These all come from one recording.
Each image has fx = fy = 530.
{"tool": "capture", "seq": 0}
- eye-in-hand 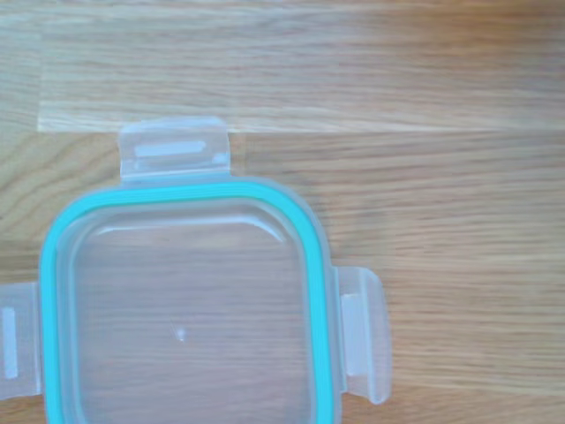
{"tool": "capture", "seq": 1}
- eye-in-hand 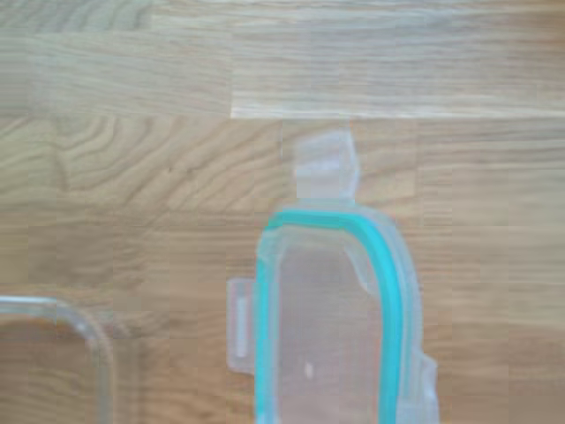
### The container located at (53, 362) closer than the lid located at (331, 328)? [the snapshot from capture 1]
no

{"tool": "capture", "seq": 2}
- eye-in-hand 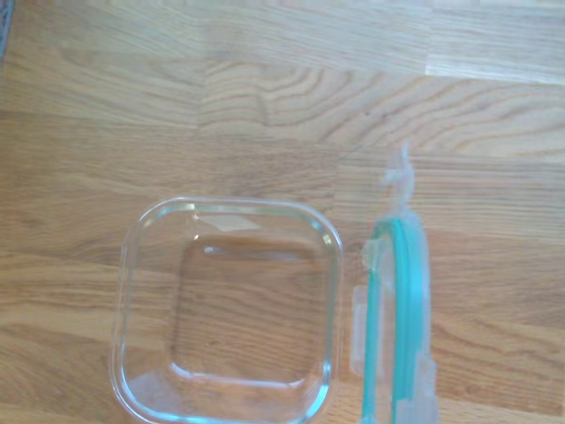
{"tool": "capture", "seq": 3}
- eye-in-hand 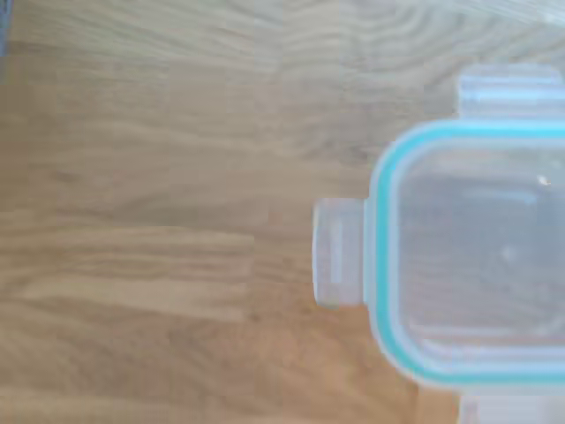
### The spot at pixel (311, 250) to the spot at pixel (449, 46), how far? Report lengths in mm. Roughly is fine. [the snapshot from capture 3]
It's about 142 millimetres.

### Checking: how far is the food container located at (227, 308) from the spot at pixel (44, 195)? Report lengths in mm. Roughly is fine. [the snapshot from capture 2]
About 156 millimetres apart.

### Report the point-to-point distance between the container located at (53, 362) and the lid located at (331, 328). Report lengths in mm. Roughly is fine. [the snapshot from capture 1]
My estimate is 169 millimetres.

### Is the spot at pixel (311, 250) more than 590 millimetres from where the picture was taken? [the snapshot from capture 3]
no

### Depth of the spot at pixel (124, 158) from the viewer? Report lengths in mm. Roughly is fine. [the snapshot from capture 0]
I'd estimate 240 millimetres.

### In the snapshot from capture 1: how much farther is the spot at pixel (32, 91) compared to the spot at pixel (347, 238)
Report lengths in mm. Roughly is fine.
Something like 51 millimetres.

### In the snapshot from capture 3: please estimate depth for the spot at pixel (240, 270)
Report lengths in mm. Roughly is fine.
297 millimetres or so.

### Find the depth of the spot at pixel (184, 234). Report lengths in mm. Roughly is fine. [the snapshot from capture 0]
232 millimetres from the camera.

